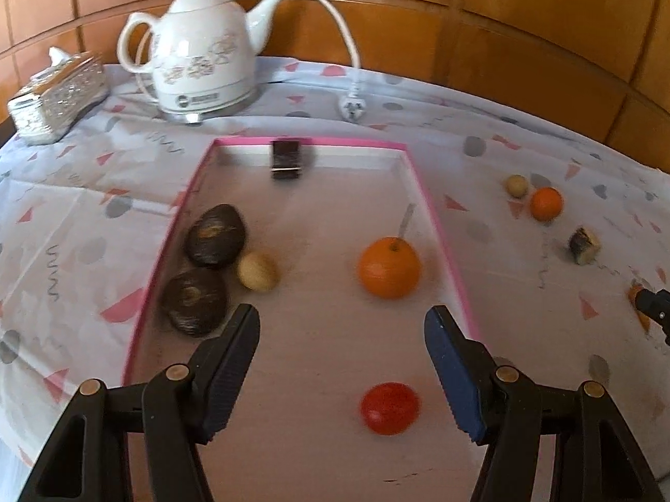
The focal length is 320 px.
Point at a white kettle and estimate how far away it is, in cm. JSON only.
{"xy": [207, 43], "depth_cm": 30.8}
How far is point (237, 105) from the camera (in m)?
0.390
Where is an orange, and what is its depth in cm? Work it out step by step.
Location: (388, 267)
Opposite edges: (362, 284), (416, 253)
Span in pixels = √((416 − 362)² + (284 − 253)²) = 62 px
True span ≈ 3.9 cm
Distance = focal length × true span ÷ span in pixels = 320 × 3.9 ÷ 62 = 20.1 cm
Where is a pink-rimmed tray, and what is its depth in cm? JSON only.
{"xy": [296, 462], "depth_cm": 12.7}
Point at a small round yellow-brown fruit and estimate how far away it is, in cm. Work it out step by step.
Location: (258, 274)
Opposite edges: (237, 271), (279, 271)
Span in pixels = 279 − 237 = 42 px
True span ≈ 2.7 cm
Distance = focal length × true span ÷ span in pixels = 320 × 2.7 ÷ 42 = 20.6 cm
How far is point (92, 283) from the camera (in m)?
0.187
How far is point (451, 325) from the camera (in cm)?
9.7
